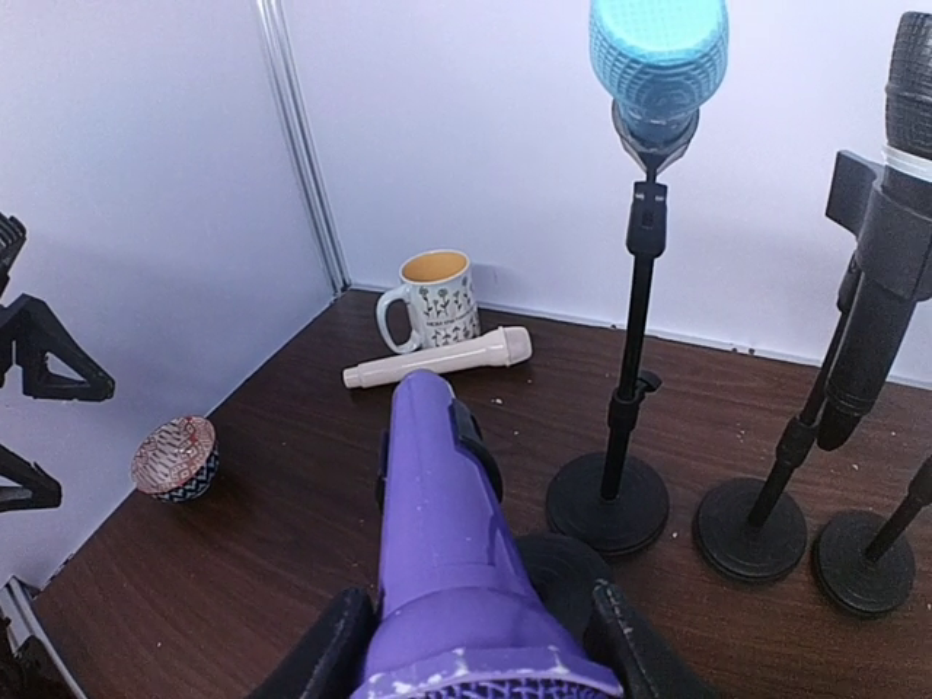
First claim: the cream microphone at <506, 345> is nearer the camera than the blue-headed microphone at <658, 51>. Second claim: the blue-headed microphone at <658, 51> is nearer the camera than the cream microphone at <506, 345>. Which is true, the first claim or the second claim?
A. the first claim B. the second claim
B.
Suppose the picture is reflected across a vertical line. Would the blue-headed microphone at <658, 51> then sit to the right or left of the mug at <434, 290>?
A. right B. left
B.
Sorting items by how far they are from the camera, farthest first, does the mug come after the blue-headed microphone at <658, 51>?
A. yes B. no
B.
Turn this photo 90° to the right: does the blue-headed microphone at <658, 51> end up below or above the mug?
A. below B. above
A.
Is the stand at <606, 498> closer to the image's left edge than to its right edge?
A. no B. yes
A.
